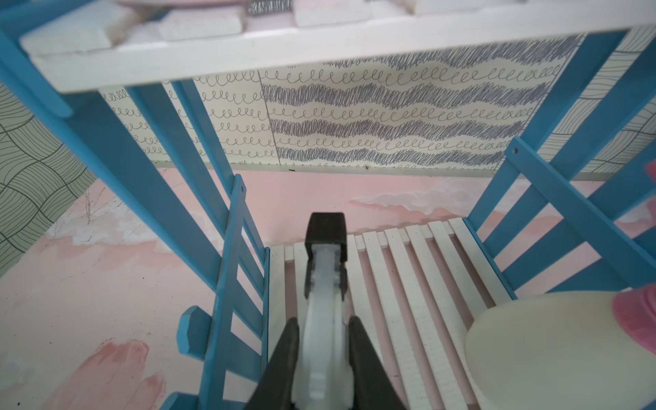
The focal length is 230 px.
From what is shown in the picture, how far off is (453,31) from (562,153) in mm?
213

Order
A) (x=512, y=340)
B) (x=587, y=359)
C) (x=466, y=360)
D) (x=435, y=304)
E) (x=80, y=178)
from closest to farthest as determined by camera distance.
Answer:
(x=587, y=359), (x=512, y=340), (x=466, y=360), (x=435, y=304), (x=80, y=178)

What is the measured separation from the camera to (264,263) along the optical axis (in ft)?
0.976

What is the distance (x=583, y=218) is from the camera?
0.594ft

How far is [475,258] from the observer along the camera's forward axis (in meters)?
0.289

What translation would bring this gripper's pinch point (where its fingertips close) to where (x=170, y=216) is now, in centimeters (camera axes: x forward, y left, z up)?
(1.5, 7.3, 4.3)

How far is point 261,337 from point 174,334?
11.4cm

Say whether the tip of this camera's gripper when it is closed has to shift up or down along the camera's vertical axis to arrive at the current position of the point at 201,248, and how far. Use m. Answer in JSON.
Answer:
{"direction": "up", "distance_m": 0.023}

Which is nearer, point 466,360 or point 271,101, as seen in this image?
point 466,360

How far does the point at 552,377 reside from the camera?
14.6cm

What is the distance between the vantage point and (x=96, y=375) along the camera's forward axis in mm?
248

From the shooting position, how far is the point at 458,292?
26.8 cm

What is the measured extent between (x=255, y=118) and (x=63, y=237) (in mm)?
353

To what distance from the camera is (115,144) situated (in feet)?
0.271

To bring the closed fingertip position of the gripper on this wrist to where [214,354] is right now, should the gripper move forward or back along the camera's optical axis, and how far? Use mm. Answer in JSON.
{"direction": "forward", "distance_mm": 32}

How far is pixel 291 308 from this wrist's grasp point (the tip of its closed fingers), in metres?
0.187

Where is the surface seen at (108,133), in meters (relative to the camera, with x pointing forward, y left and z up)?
(0.080, 0.075, 0.021)

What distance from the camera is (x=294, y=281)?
0.286 metres

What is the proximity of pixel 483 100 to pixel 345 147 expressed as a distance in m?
0.219

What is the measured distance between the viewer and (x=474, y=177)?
0.422 m

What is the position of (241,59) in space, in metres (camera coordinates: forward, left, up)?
(0.060, 0.022, 0.034)

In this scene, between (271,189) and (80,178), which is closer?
(271,189)

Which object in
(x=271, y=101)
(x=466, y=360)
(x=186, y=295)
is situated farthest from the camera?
(x=271, y=101)

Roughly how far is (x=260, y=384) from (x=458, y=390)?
0.775ft

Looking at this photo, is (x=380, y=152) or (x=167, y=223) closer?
(x=167, y=223)

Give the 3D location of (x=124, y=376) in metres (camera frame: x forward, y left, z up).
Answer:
(0.247, 0.214, -0.177)

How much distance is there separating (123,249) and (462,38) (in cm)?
45.5
